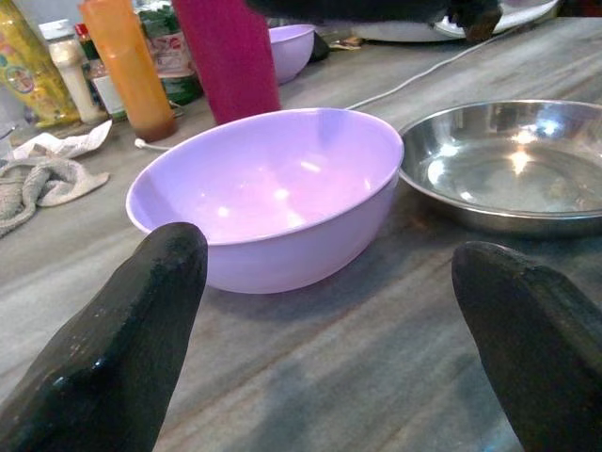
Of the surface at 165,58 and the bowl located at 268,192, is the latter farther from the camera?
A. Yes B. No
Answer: B
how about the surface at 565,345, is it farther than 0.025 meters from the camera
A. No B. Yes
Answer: B
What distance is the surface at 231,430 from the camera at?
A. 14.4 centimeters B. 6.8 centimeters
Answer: A
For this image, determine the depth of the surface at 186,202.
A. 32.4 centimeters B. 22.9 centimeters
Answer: B
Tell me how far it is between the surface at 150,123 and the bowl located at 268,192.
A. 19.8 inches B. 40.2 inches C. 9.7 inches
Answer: C
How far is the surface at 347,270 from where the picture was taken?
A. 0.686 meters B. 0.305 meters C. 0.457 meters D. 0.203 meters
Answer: D
